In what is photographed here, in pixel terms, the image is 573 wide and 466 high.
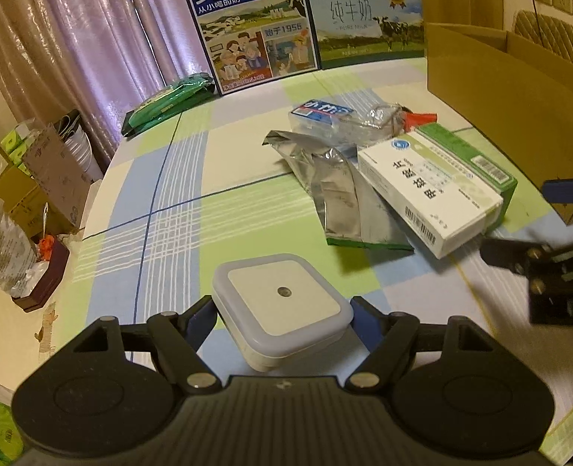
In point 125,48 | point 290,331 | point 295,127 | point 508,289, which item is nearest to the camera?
point 290,331

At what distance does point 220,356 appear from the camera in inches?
7.58

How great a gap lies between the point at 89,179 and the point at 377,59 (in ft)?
4.520

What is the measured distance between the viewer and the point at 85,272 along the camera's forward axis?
0.281 metres

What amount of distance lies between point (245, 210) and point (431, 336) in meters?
0.235

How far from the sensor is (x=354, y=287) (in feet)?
0.691

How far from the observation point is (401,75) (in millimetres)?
452

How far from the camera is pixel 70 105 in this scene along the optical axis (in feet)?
3.507

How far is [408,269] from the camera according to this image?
0.684 ft

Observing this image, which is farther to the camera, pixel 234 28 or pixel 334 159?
pixel 234 28

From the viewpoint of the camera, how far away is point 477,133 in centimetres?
30.6

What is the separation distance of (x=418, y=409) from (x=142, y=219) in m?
0.348

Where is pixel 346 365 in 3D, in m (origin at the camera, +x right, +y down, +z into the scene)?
(0.041, 0.091, 0.172)

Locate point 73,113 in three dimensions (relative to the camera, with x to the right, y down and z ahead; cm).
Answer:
(-112.6, -63.2, 105.0)

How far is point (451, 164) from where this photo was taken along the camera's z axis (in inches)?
8.00

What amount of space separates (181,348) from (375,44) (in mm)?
648
